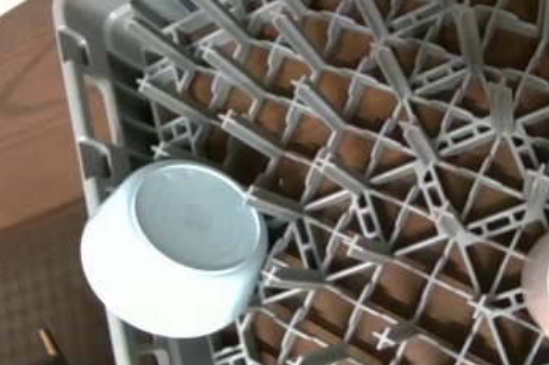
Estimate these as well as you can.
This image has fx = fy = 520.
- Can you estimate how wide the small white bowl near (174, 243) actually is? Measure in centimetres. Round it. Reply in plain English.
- Somewhere near 10 centimeters.
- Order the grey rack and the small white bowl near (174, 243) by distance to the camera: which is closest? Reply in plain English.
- The small white bowl is in front.
